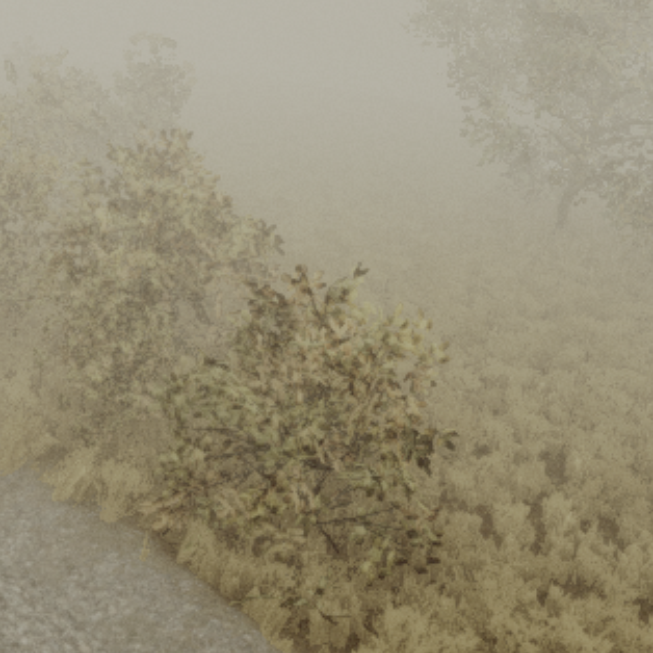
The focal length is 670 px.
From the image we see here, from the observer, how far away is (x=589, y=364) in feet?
41.1

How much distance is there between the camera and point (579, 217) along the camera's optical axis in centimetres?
2221

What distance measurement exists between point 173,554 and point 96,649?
1.68 metres

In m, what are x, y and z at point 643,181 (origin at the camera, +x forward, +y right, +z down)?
(16.34, 7.97, -3.72)

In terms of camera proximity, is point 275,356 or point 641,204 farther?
point 641,204

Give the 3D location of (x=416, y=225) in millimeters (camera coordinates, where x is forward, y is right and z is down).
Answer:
(19653, 2710, -3134)

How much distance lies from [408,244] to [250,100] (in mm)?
27303

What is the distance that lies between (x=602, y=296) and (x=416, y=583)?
35.4ft

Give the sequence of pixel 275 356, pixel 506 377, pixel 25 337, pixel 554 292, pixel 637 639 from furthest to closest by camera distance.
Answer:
pixel 554 292 > pixel 506 377 > pixel 25 337 > pixel 637 639 > pixel 275 356

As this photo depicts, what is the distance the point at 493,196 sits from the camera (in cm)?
2437

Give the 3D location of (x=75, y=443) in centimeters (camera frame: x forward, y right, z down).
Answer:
(885, -319, 140)

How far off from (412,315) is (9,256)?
7709mm

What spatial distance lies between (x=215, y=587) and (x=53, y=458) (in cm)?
297

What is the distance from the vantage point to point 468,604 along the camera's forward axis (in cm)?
783

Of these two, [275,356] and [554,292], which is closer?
[275,356]

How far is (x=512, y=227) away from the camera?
20.9 meters

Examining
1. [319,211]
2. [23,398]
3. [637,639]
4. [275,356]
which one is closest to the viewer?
[275,356]

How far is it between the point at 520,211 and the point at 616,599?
17029mm

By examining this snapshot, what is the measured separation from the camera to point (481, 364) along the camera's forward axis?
1253 cm

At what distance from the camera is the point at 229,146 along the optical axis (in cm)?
2782

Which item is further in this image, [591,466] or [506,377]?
[506,377]

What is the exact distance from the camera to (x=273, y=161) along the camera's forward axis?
26.1m
